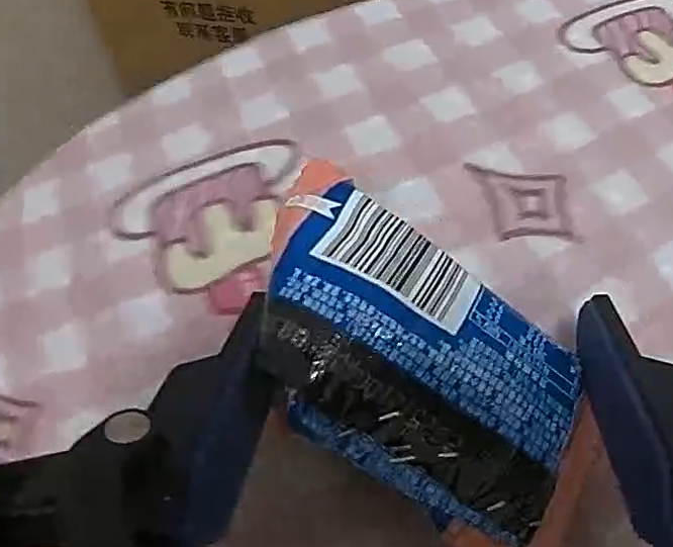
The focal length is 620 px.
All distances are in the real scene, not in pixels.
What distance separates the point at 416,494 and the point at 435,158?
3.52 inches

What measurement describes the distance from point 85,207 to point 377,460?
10.9cm

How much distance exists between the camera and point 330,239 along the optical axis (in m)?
0.112

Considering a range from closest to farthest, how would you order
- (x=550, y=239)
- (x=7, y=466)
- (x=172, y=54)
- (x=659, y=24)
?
(x=7, y=466) < (x=550, y=239) < (x=659, y=24) < (x=172, y=54)

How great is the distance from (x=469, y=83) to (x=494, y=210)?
0.044 metres

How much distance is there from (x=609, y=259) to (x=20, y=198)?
161mm

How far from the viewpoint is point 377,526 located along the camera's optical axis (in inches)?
4.56

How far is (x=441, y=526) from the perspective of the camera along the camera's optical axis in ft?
0.361

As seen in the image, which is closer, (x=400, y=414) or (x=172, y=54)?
(x=400, y=414)

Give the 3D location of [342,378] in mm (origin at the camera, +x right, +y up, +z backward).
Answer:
(1, -17, -98)

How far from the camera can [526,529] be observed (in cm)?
10.4

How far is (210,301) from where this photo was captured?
145mm

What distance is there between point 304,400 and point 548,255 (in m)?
0.072

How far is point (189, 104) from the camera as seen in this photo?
0.582ft

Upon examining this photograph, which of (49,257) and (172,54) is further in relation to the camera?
(172,54)

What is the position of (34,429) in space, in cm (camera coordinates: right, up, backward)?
(-7.2, -3.9, -13.3)

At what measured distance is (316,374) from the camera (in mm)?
98

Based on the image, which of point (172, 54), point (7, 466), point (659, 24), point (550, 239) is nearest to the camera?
point (7, 466)

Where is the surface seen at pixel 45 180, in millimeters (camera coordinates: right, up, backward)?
(-87, 24, -170)

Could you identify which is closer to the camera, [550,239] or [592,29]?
[550,239]

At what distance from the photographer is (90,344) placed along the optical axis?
143 millimetres

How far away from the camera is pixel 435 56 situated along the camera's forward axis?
0.176 metres

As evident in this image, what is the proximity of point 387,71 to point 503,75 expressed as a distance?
0.034 metres
